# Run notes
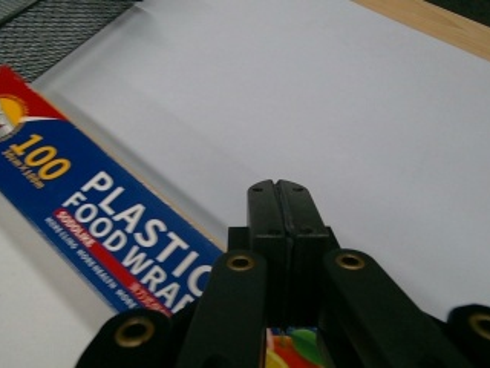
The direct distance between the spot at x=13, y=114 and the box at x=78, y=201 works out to 3.0in.
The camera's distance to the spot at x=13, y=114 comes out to 7.5in.
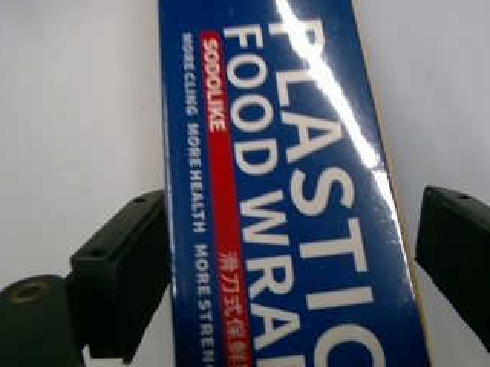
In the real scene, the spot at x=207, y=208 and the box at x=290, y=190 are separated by 0.8in, point to point.
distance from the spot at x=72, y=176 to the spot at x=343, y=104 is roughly 4.3in
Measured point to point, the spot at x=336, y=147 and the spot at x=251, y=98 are 0.9in apart.
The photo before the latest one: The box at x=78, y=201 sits 6.5in from the camera.
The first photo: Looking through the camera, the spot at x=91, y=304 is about 7.7in away.
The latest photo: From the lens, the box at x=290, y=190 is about 3.0in away.
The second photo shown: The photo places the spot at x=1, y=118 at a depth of 5.7in.
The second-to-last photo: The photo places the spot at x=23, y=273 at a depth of 8.0in.
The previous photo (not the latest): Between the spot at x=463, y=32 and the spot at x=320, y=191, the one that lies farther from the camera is the spot at x=463, y=32.
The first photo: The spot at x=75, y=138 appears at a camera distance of 7.2in.
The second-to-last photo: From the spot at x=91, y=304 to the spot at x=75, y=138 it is 3.8in.
